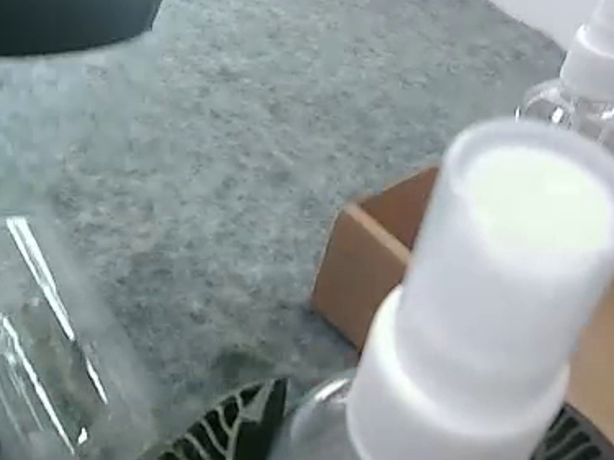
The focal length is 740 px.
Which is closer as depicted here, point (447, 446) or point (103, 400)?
point (447, 446)

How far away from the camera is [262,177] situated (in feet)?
1.100

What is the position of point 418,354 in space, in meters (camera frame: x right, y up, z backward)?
(0.013, -0.015, -0.087)

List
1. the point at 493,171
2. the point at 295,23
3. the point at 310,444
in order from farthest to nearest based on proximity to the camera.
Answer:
the point at 295,23, the point at 310,444, the point at 493,171

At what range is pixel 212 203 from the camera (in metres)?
0.316

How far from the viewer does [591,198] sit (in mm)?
75

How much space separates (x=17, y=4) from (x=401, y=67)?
304 millimetres

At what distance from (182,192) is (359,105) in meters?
0.123

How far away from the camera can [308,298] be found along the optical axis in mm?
286

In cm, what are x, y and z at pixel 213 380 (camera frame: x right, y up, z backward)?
(-3.1, -5.1, -25.1)

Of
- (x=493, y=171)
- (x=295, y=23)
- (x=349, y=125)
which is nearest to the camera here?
(x=493, y=171)

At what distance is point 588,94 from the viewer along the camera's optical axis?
0.237 metres

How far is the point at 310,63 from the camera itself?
42.0 centimetres

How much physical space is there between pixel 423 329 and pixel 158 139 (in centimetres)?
27.4

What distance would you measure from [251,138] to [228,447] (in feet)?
0.853

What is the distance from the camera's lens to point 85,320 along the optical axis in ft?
0.856

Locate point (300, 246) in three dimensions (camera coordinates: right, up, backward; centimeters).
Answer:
(-0.3, -0.7, -30.7)

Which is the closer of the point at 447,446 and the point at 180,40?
the point at 447,446

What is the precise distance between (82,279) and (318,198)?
107mm

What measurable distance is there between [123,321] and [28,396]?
4.0 cm

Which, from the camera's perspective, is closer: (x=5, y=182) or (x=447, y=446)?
(x=447, y=446)

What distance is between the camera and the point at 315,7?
47.1cm

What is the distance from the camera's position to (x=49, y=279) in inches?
10.67
